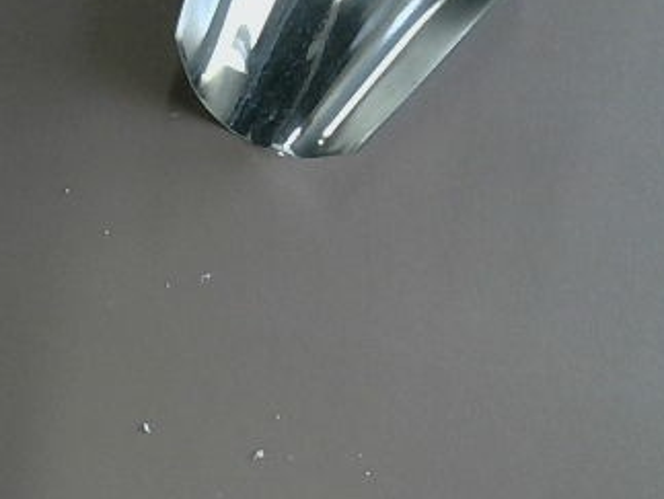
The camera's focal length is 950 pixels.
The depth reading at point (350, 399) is 32.2 centimeters.
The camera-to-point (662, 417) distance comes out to 33.9 centimeters.
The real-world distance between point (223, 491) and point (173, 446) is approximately 2.3 centimeters.
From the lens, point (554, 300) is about 33.3 centimeters away.
